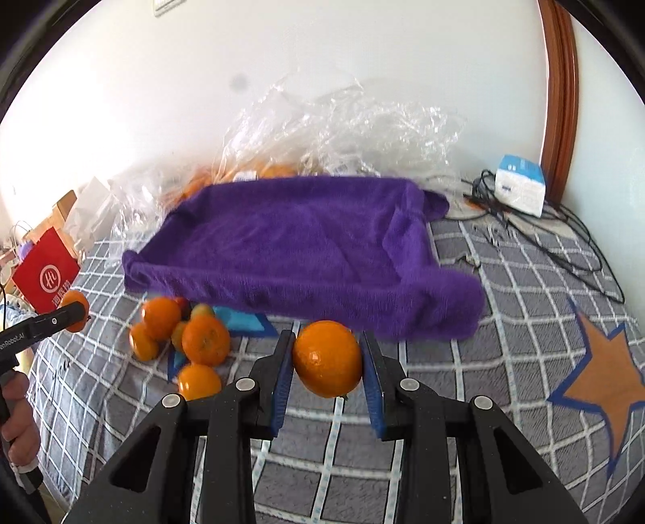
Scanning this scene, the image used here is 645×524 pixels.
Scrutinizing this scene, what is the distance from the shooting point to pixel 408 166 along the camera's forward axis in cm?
36.9

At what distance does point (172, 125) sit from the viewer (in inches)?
16.44

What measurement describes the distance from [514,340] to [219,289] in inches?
10.15

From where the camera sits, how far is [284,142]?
0.399 m

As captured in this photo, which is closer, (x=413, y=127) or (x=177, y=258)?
(x=177, y=258)

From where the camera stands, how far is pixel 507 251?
0.235 metres

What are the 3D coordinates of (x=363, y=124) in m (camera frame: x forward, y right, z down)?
(0.350, 0.058, -0.245)

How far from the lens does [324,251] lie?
25.8 cm

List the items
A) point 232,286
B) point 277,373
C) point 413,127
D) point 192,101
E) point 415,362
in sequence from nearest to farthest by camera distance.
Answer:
point 277,373
point 415,362
point 232,286
point 413,127
point 192,101

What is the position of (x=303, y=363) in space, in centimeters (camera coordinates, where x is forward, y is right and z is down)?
(9.9, -1.0, 3.7)

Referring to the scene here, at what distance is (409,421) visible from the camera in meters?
0.064

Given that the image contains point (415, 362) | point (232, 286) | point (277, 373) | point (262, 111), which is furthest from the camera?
point (262, 111)

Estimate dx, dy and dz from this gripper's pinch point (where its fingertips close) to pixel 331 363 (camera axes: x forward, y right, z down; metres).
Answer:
(-0.033, 0.001, -0.001)

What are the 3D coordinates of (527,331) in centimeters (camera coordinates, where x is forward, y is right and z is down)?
(15.7, 17.2, 4.8)

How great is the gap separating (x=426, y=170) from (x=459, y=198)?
0.077 m

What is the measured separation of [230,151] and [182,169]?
0.118 metres

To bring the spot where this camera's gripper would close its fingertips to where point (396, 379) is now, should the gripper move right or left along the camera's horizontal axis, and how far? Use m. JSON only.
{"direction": "right", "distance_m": 0.024}

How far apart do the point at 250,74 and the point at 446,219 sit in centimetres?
43.7

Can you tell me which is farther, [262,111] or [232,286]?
[262,111]

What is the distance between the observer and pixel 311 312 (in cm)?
19.5

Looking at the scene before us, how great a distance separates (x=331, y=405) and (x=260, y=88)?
51.2 cm

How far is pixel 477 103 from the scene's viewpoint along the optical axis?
0.324m

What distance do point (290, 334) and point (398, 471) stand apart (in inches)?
4.31

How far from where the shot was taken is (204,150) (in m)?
0.460

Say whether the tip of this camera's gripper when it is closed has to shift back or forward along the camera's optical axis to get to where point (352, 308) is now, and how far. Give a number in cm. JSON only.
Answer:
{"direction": "forward", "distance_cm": 5.1}

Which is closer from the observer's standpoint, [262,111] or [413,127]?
[413,127]

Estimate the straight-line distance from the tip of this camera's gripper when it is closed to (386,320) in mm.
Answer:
63
